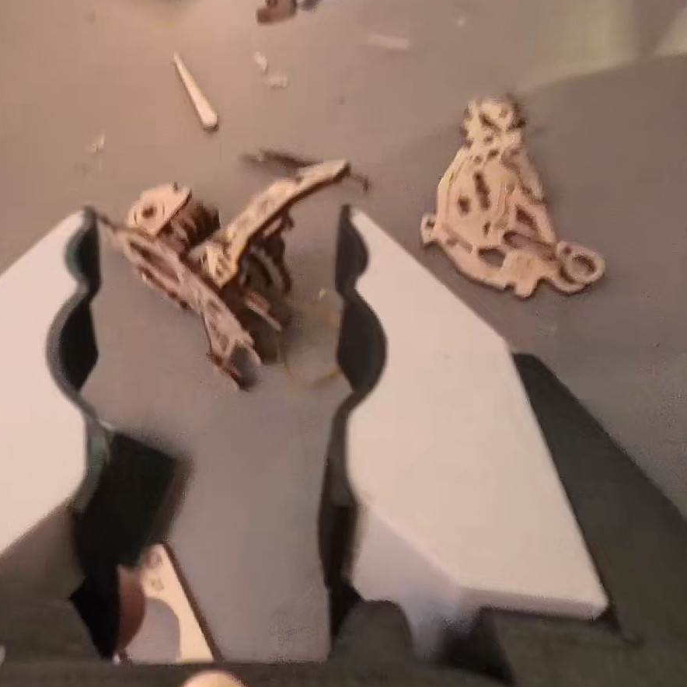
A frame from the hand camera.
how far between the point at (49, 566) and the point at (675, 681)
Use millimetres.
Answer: Just about 60 millimetres.
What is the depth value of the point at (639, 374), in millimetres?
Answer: Looks like 244 millimetres.
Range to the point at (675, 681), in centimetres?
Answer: Estimated at 6.5 centimetres.
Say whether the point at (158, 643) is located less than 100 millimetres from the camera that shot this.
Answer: no
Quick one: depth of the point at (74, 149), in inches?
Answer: Close to 10.8 inches.
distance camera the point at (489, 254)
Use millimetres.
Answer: 261 millimetres or so.
